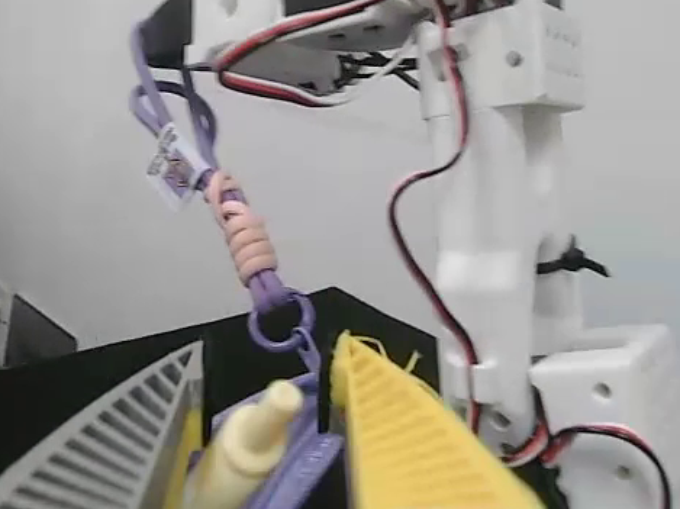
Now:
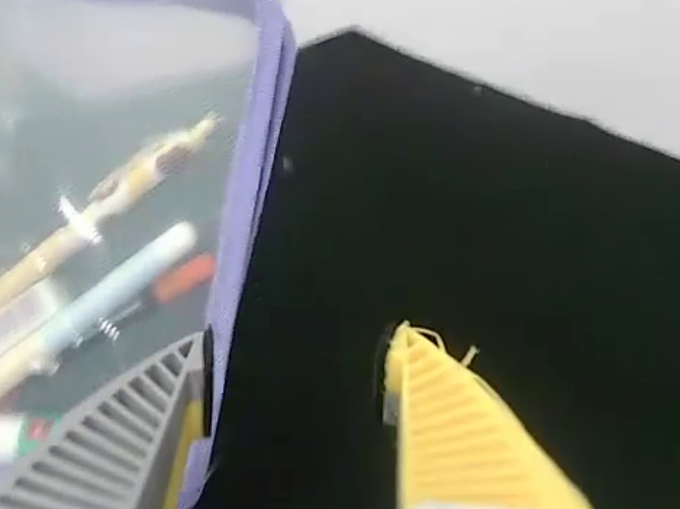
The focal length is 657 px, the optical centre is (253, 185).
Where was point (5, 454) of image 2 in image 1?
out of view
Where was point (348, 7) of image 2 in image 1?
[330, 264]
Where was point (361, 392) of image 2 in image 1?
out of view
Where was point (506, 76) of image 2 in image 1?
hidden
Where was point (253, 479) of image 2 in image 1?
out of view
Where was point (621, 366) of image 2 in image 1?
out of view
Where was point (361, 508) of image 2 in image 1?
out of view
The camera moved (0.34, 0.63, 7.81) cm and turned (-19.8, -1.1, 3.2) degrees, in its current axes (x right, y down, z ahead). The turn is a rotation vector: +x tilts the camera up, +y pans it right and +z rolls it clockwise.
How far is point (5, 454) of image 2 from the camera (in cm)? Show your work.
Match in image 1: out of view, so can't triangulate
Depth by eye ≈ 27.5 cm
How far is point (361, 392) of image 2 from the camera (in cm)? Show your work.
Match in image 1: out of view, so can't triangulate
Depth by eye ≈ 32.4 cm
